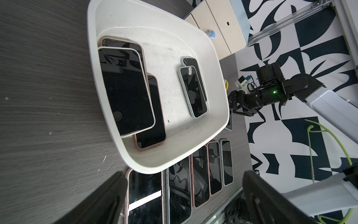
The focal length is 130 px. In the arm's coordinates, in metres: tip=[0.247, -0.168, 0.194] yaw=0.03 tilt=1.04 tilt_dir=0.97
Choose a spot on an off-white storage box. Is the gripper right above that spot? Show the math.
Off-white storage box: pixel (92, 29)
Where the gripper would land: (127, 167)
Error right in the picture ≈ -0.068 m
Error up in the picture ≈ 0.162 m
Picture right, in the arm's axes = (cos(yaw), sin(yaw)) = (cos(0.03), sin(0.03)) = (1.000, 0.030)
Picture up, in the arm's axes = (-sin(yaw), cos(yaw)) = (-0.030, 1.000)
Move = error right × picture right + error up × picture up = -0.068 × (1.000, 0.030) + 0.162 × (-0.030, 1.000) = (-0.073, 0.160) m
New position = tip + move = (0.247, -0.168) + (-0.073, 0.160) = (0.174, -0.008) m
Distance to move = √((-0.073)² + 0.160²) = 0.176 m
Lined up (within 0.02 m)? 0.176 ≥ 0.02, so no
